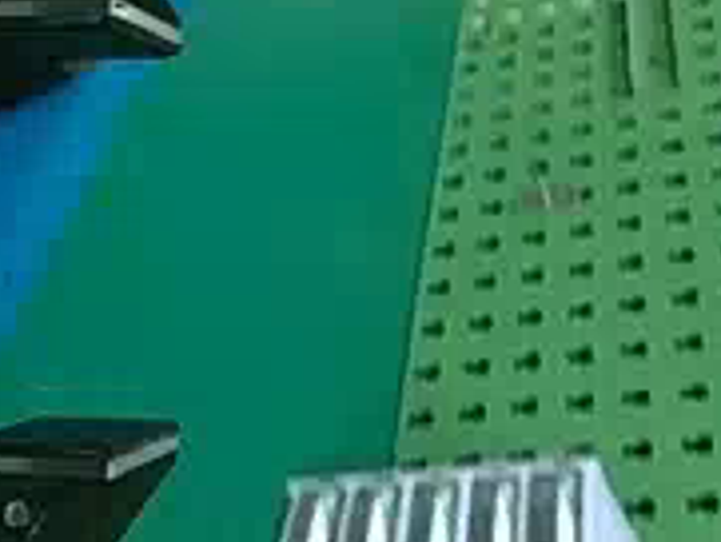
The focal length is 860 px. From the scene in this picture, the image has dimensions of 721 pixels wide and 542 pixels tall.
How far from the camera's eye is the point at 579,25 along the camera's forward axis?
3.461 feet

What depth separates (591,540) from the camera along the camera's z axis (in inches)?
20.42

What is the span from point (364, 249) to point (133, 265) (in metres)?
0.302

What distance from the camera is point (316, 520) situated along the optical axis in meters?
0.594

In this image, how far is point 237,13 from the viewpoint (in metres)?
0.659

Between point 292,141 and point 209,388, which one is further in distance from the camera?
point 292,141

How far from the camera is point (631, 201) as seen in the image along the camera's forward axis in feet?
2.781

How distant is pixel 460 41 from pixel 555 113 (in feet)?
0.740

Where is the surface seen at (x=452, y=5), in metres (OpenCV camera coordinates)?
(0.123, -0.356, 1.144)

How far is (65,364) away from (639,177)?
0.602m

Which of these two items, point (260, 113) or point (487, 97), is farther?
point (487, 97)

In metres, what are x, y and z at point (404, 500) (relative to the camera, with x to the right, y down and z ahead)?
(0.031, 0.151, 0.581)

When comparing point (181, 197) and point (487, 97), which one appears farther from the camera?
point (487, 97)

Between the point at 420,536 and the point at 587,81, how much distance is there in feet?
2.034

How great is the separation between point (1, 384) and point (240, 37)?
0.328m

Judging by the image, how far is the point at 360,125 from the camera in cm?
82.7

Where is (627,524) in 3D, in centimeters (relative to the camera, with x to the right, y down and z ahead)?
(19.6, 18.8, 61.7)

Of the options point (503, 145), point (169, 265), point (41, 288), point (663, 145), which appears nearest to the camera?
point (41, 288)

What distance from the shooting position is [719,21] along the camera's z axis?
0.954m

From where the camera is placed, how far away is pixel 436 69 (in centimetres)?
104.7

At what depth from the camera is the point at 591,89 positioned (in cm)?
97.2

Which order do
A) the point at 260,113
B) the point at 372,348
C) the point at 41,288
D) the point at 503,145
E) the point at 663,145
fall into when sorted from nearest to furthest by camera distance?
the point at 41,288
the point at 260,113
the point at 372,348
the point at 663,145
the point at 503,145

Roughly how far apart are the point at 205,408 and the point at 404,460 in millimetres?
268
